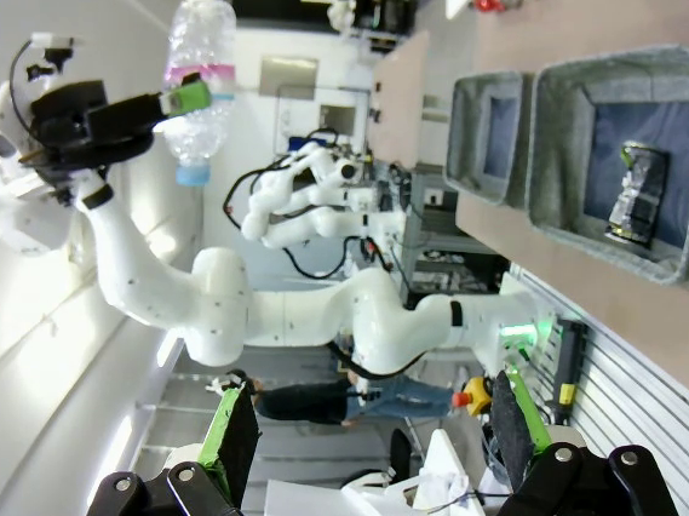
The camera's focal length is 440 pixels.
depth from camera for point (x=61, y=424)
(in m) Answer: Roughly 2.10 metres
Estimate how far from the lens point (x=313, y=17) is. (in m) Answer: Roughly 5.02 metres
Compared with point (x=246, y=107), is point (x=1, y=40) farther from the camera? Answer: No
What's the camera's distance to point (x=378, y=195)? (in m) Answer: Roughly 2.40 metres
